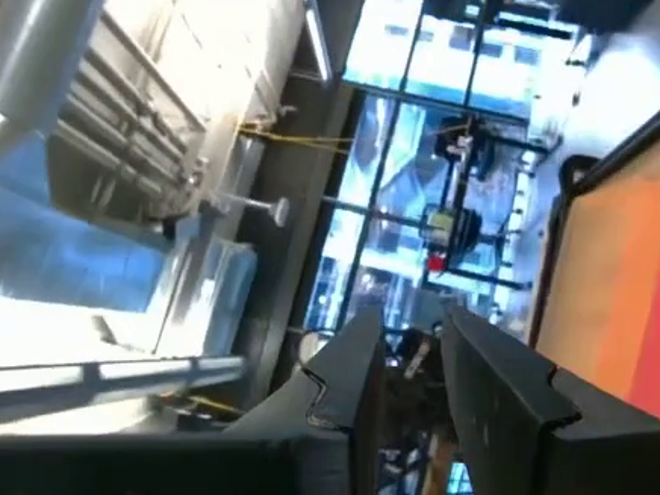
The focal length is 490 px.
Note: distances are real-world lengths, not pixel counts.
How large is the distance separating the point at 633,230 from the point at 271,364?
14.157 feet

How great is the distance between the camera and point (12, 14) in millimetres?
1936

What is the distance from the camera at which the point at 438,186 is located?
456.4 centimetres

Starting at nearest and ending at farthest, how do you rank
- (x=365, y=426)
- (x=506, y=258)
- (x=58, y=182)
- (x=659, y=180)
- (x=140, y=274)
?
1. (x=365, y=426)
2. (x=659, y=180)
3. (x=58, y=182)
4. (x=140, y=274)
5. (x=506, y=258)

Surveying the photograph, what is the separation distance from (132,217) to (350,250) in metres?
1.90

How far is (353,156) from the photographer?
15.479ft

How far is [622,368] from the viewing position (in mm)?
467

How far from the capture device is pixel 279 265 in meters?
4.67

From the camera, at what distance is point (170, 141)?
12.397 ft

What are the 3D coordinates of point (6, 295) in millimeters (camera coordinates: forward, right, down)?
(2594, -1603, 243)

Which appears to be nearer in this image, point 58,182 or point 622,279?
point 622,279

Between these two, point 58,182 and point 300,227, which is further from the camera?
point 300,227

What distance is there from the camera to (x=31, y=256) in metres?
2.68

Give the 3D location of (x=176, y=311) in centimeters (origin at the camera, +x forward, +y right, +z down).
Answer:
(392.9, -117.8, 49.3)

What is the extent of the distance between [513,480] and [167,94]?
3.94 metres

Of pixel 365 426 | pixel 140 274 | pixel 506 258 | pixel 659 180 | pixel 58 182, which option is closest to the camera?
pixel 365 426

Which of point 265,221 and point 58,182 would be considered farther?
point 265,221

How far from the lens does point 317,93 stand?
4.83m

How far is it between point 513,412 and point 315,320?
459.6 centimetres

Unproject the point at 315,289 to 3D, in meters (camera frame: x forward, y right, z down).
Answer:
(4.643, -0.123, 0.397)

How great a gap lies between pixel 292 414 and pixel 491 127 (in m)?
4.85

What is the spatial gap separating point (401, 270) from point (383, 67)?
77.17 inches

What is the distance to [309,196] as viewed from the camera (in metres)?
4.73
